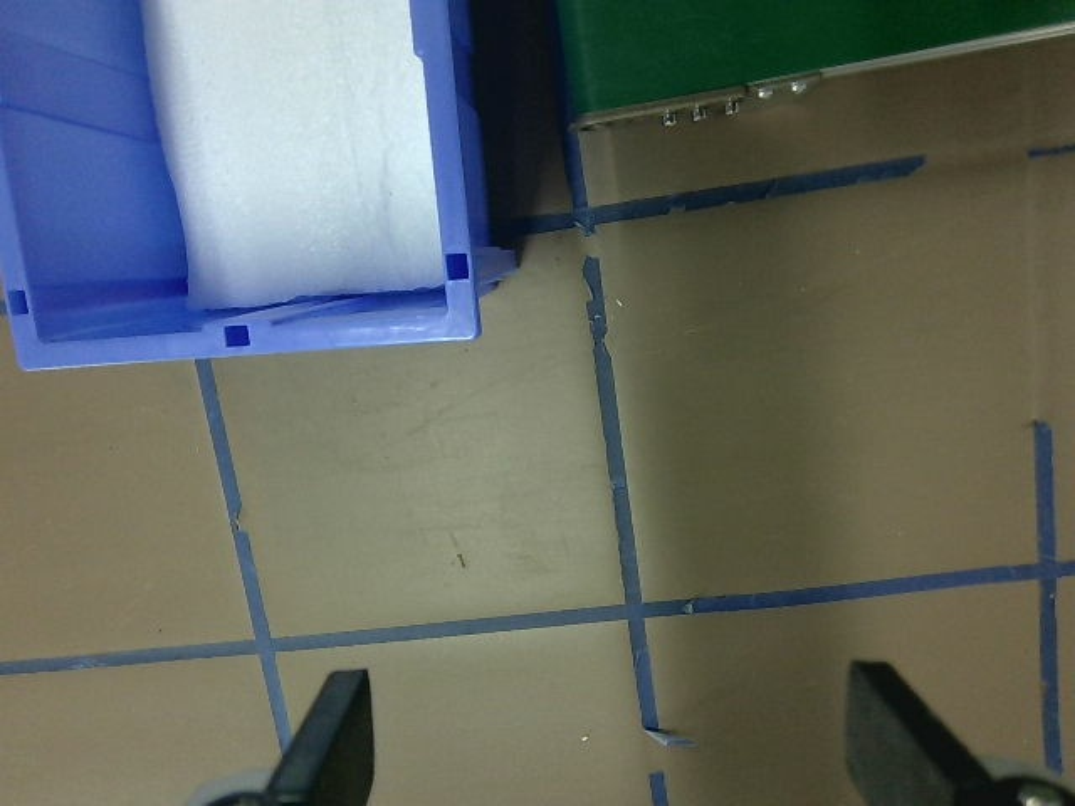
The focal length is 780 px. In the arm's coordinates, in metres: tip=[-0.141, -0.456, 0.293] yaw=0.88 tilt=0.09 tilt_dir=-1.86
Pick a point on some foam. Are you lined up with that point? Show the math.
Foam: pixel (293, 118)
Going straight down, the gripper lands at: (609, 428)
Offset right in the image ≈ -0.160 m
Offset up in the image ≈ 0.170 m
Image right, in the arm's axes = (cos(yaw), sin(yaw)) = (cos(0.88), sin(0.88)) = (0.637, 0.771)
Image up, in the arm's axes = (-sin(yaw), cos(yaw)) = (-0.771, 0.637)
Move = offset right * image right + offset up * image up = -0.160 * (0.637, 0.771) + 0.170 * (-0.771, 0.637) = (-0.233, -0.015) m
Goal = tip + move = (-0.141, -0.456) + (-0.233, -0.015) = (-0.374, -0.471) m
Length of the move = sqrt((-0.233)^2 + (-0.015)^2) = 0.233 m
Lined up (within 0.02 m)? 0.233 >= 0.02, so no
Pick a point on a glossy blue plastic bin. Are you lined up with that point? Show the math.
Glossy blue plastic bin: pixel (91, 230)
Going straight down, the gripper lands at: (609, 428)
Offset right in the image ≈ -0.237 m
Offset up in the image ≈ 0.112 m
Image right, in the arm's axes = (cos(yaw), sin(yaw)) = (cos(0.88), sin(0.88)) = (0.637, 0.771)
Image up, in the arm's axes = (-sin(yaw), cos(yaw)) = (-0.771, 0.637)
Move = offset right * image right + offset up * image up = -0.237 * (0.637, 0.771) + 0.112 * (-0.771, 0.637) = (-0.237, -0.111) m
Goal = tip + move = (-0.141, -0.456) + (-0.237, -0.111) = (-0.378, -0.567) m
Length of the move = sqrt((-0.237)^2 + (-0.111)^2) = 0.262 m
Lined up (within 0.02 m)? 0.262 >= 0.02, so no
